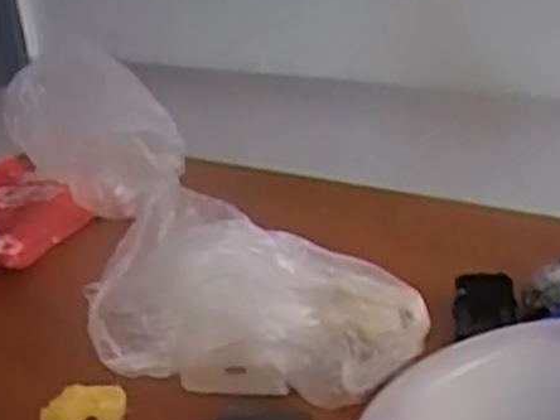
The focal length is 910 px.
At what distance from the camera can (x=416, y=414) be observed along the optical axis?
0.539m

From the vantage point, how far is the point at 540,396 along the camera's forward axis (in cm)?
55.8

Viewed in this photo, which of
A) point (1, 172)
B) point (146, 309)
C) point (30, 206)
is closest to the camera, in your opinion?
point (146, 309)

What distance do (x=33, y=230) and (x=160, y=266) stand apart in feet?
1.382

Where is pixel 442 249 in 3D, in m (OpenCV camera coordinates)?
(0.183, 0.044, 1.027)

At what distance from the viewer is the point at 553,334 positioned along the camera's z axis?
56.4 centimetres

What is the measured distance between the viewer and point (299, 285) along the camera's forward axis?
687 mm

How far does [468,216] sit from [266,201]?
228 millimetres

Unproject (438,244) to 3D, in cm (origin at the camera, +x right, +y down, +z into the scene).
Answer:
(17.9, 3.9, 102.6)

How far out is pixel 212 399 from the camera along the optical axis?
2.386ft

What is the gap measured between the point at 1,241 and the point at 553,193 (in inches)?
57.14

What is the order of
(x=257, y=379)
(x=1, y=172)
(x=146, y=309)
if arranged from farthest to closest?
(x=1, y=172) → (x=257, y=379) → (x=146, y=309)

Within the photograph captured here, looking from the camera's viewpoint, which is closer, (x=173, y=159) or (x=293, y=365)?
(x=293, y=365)

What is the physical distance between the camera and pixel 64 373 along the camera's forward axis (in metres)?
0.735

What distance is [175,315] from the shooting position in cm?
66.4

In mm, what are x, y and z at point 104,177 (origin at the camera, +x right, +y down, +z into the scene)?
(-210, -39, 1087)

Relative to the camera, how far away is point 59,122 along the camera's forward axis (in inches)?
46.71

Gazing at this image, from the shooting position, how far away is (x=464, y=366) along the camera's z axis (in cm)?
55.7

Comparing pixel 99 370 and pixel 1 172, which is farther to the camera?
pixel 1 172

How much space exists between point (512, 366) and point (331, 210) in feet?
1.660

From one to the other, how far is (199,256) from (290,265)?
2.71 inches

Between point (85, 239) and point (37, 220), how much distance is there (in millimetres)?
64

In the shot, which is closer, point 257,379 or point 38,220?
point 257,379
